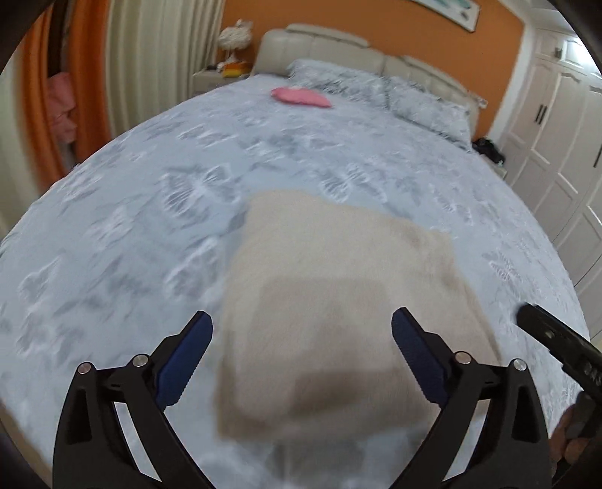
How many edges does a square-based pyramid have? A square-based pyramid has eight edges.
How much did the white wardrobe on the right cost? I can't tell what the wardrobe cost from a photo.
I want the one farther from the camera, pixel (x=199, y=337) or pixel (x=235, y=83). Pixel (x=235, y=83).
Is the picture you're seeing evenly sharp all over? No, parts of it look soft and blurry, especially the nearer part of the bedding.
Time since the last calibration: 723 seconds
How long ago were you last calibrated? I was last calibrated 723 seconds ago.
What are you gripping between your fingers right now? Nothing that I can see.
